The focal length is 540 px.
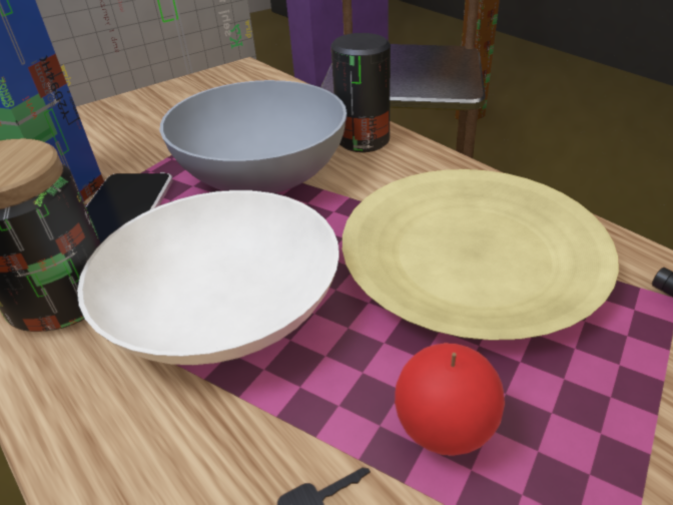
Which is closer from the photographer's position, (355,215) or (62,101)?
(355,215)

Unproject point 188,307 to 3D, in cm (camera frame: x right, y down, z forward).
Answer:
(-12.0, 4.5, 45.6)

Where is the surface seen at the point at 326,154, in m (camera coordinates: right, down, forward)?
(-0.009, -0.098, 0.550)

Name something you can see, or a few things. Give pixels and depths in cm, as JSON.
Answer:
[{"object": "can", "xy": [363, 89], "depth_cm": 60.0}, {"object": "plate", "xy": [480, 254], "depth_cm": 48.7}, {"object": "jar", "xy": [19, 228], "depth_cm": 38.7}, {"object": "bowl", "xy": [209, 277], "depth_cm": 48.4}]

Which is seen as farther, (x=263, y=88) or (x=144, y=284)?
(x=263, y=88)

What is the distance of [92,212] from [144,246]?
0.395ft

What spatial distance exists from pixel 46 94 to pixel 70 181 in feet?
0.547

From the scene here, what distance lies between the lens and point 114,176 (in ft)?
2.029

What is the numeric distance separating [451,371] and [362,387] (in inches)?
3.59

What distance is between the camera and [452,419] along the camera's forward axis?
0.997 ft

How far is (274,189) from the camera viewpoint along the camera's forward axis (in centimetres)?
55.4

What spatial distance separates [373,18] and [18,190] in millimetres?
2514

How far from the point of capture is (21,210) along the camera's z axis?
384 millimetres

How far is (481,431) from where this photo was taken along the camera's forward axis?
30.8 centimetres

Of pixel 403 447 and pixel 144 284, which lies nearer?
pixel 403 447

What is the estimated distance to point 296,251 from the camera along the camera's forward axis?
0.482 m

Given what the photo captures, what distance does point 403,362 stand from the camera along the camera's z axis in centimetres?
40.1

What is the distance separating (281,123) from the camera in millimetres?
664
